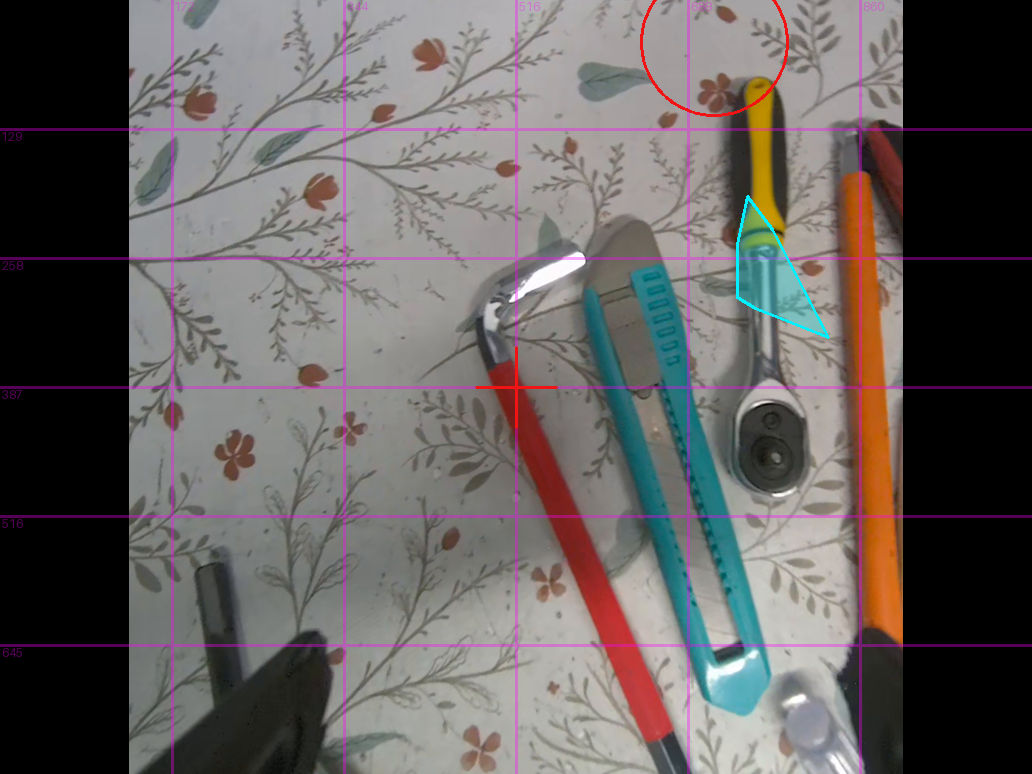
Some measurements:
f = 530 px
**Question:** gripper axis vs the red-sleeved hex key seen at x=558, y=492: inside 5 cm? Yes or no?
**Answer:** Yes.

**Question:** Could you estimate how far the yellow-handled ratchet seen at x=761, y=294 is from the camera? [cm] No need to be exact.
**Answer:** Around 19 cm.

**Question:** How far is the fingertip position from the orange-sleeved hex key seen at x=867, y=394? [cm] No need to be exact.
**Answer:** Around 14 cm.

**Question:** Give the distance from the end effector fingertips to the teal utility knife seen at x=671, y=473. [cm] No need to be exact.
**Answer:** Around 10 cm.

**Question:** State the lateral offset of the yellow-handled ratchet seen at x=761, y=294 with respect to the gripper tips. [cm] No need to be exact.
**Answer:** Right: 7 cm.

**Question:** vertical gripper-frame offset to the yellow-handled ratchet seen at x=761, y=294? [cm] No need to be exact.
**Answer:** Up: 2 cm.

